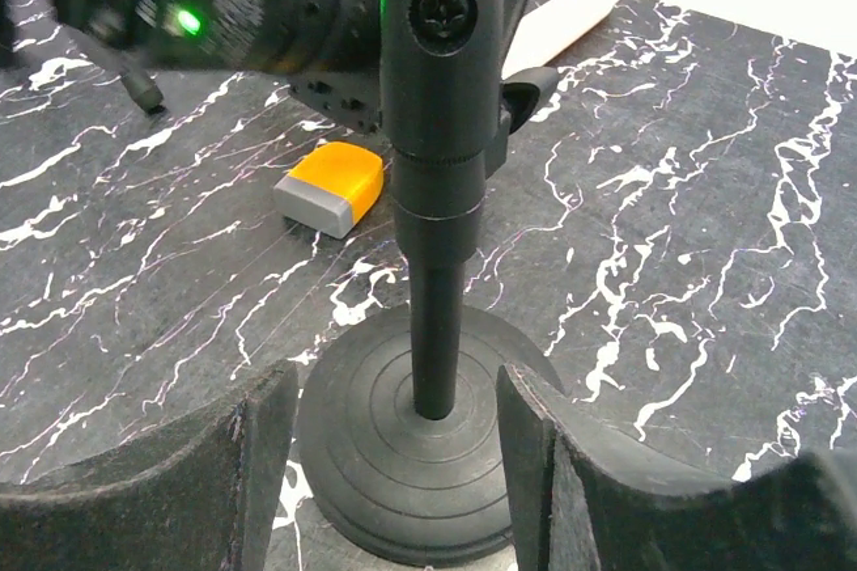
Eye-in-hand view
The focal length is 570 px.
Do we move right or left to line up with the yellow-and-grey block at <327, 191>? left
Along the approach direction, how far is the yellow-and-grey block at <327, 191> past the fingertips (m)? 0.152 metres
